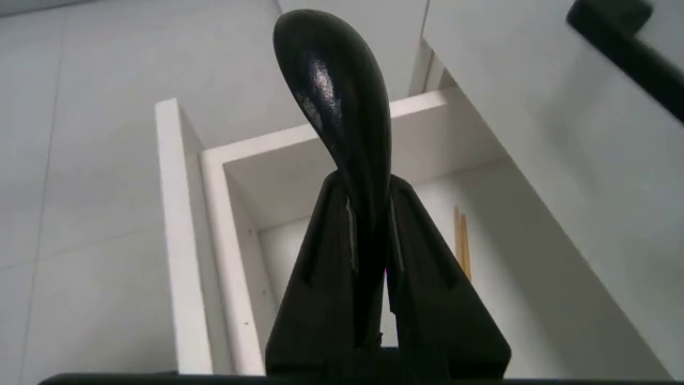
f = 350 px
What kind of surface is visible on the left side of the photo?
A pale grey tiled floor
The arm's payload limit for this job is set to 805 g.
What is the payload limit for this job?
805 g
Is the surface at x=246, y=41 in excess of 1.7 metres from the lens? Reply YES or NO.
NO
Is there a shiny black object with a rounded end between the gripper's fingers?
Yes, the gripper's fingers are around a shiny black object with a rounded end.
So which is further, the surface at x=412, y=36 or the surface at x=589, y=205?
surface at x=412, y=36
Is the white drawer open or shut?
The white drawer is open.
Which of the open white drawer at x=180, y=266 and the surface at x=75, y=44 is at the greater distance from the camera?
surface at x=75, y=44
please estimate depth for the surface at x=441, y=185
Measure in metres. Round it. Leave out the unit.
0.44
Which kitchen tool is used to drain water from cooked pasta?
A colander
